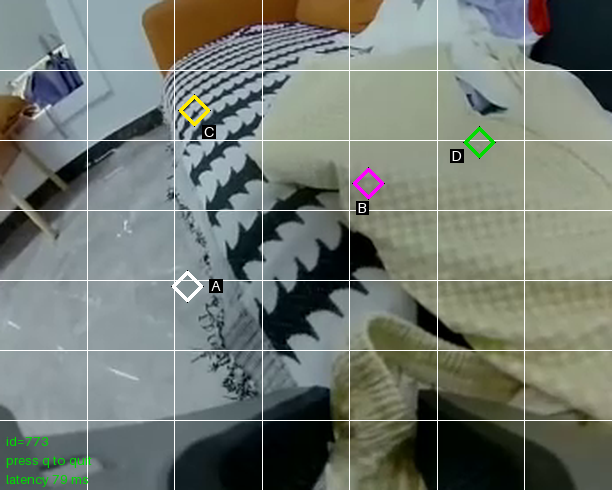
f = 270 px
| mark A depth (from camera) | 66.0 cm |
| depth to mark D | 16.0 cm |
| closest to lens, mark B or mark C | mark B |
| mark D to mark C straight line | 36.4 cm |
